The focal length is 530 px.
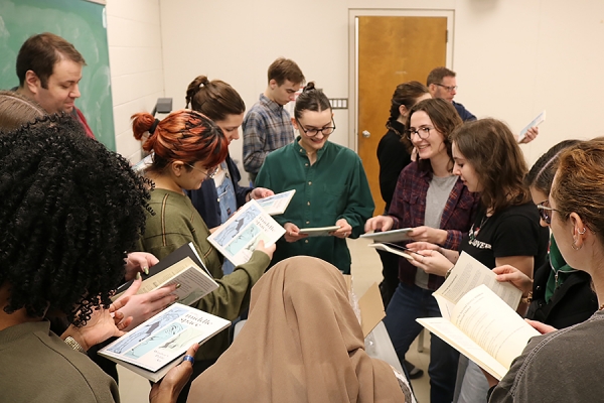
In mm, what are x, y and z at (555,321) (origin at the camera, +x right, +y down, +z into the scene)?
(797, 379, 1666)

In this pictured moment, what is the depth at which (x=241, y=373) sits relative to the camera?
47.8 inches

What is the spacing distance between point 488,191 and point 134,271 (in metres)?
1.38

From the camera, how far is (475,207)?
2.45 metres

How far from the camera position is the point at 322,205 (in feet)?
9.09

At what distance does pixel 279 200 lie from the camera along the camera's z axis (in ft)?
8.35

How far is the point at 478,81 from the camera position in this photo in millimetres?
6250

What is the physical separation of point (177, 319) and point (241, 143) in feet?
15.4

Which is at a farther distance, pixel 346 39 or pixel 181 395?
pixel 346 39

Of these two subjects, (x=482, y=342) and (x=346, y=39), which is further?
(x=346, y=39)

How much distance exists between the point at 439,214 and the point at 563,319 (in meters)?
0.97

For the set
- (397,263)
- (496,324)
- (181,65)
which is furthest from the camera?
(181,65)

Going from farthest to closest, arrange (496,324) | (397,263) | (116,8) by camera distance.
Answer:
(116,8)
(397,263)
(496,324)

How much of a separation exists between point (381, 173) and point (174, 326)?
2369 millimetres

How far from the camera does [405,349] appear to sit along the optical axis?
8.57 feet

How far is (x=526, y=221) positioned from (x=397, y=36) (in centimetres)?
443

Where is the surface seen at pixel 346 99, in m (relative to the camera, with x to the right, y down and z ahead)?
(0.52, -1.19, 6.19)

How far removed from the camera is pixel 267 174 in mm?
2865

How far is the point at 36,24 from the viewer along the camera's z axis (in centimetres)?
279

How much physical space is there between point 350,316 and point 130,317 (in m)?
0.67

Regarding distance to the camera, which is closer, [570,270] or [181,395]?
[570,270]

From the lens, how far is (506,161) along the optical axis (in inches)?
83.0

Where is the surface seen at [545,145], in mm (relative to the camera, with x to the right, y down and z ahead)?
(2981, -685, 6492)
